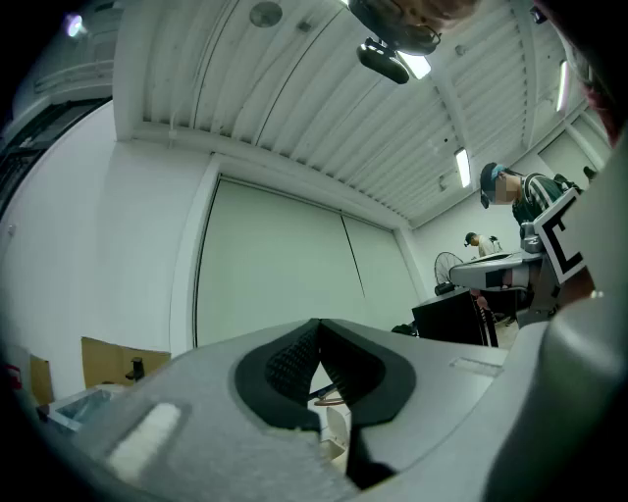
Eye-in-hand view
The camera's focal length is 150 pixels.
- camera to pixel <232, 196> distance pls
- 132 centimeters.
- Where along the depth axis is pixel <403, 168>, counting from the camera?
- 194 centimeters.
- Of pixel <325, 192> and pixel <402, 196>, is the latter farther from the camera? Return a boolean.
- True
